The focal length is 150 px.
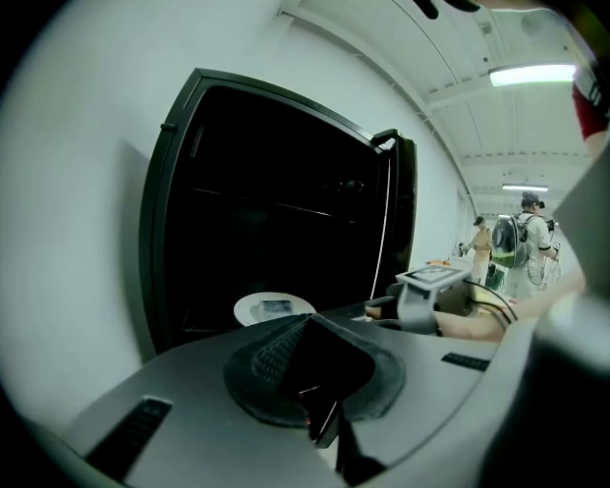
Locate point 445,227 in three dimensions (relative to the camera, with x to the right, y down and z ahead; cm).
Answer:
(240.8, -28.0, 196.8)

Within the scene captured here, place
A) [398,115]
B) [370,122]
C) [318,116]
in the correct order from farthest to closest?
[398,115], [370,122], [318,116]

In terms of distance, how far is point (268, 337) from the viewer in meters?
0.07

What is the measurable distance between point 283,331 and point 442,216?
113.60 inches

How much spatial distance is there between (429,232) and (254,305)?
225.5cm

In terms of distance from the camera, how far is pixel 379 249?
0.28 m

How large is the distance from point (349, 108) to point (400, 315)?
133.5 centimetres

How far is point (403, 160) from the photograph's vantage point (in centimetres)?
22.9

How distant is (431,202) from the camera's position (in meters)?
1.59

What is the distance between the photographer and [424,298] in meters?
0.10

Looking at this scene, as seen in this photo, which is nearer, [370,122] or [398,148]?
[398,148]

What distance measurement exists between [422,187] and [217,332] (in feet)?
7.06

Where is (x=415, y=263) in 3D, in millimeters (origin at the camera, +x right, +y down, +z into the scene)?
(1168, 213, 1360)

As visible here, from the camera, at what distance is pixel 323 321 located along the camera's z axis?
92mm

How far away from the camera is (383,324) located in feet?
0.42

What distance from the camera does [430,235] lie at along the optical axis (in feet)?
5.48

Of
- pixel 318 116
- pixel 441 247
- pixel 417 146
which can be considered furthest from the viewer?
pixel 441 247

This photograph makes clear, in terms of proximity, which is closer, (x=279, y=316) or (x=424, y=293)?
(x=424, y=293)

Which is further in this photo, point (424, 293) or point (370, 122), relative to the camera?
point (370, 122)

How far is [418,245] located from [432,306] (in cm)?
189.4

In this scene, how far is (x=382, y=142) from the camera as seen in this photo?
0.805ft

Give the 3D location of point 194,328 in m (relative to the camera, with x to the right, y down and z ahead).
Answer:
(-0.169, 0.131, 0.181)

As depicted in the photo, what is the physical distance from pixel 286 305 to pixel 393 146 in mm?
378
